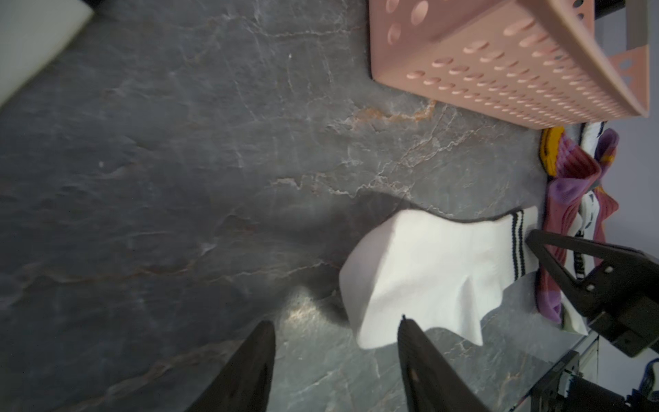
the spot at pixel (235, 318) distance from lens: 0.10 metres
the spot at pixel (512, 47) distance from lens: 0.10 metres
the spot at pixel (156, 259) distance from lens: 0.09 metres
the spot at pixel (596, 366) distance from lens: 0.51 metres
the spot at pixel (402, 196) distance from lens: 0.16 metres
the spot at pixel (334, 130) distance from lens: 0.13 metres
